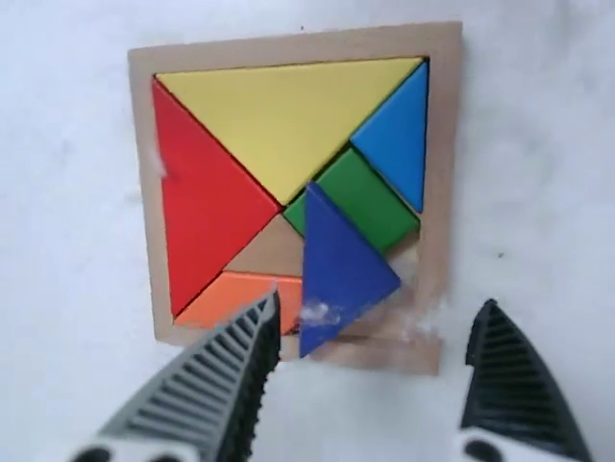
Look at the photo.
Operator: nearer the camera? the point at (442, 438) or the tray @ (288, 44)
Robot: The tray @ (288, 44) is nearer.
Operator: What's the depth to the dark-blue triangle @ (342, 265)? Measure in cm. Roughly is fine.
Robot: 15 cm, roughly.
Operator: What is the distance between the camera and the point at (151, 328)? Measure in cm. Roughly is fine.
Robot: 20 cm from the camera.
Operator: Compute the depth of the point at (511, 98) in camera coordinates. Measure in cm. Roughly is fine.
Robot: It's about 14 cm away.
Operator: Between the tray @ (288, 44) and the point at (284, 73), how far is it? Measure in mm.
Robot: Roughly 10 mm.
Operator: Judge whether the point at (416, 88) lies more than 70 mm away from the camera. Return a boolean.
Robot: true
